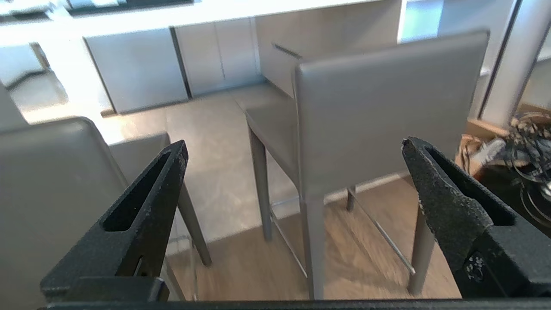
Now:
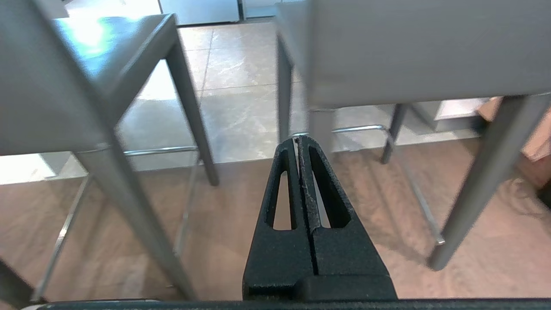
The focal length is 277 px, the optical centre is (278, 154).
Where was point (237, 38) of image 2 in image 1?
[191, 117]
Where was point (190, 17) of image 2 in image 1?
[140, 102]
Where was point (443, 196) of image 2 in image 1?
[403, 229]
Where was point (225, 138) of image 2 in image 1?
[206, 216]
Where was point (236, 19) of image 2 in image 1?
[186, 98]
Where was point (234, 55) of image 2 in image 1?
[192, 133]
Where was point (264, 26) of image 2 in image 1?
[212, 101]
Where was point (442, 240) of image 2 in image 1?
[413, 270]
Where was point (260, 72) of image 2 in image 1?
[221, 146]
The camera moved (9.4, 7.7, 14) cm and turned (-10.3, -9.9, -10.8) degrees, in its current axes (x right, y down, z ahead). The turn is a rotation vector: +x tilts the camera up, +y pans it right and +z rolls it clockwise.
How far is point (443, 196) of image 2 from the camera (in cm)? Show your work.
Match in image 1: (403, 229)
Lens distortion: small
Corrected for the turn = (403, 229) rotated by (10.3, 9.9, 10.8) degrees = (446, 210)
Disparity in y = 210 - 196 = 14 px
Pixels from centre = 210 - 154 = 56 px
Depth = (focal length * move down - pixels from centre * move ahead) / disparity = (277 * 7.7 - 56 * 14) / 14 = (2132.9 - 784) / 14 = 1348.9 / 14 = 96.4 cm
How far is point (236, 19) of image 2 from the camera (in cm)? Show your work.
Match in image 1: (186, 98)
Lens distortion: small
Corrected for the turn = (186, 98) rotated by (10.3, 9.9, 10.8) degrees = (250, 35)
Disparity in y = 35 - 19 = 16 px
Pixels from centre = 35 - 154 = -119 px
Depth = (focal length * move down - pixels from centre * move ahead) / disparity = (277 * 7.7 - (-119) * 14) / 16 = (2132.9 - (-1666)) / 16 = 3798.9 / 16 = 237.4 cm
